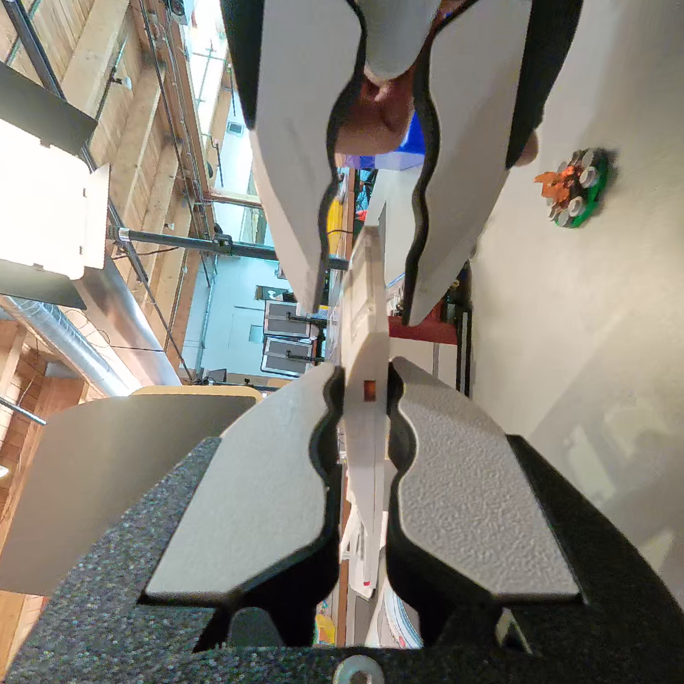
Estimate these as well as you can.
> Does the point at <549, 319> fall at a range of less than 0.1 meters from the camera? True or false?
false
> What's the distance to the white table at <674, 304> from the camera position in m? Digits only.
0.134
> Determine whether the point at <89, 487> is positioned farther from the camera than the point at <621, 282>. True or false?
true
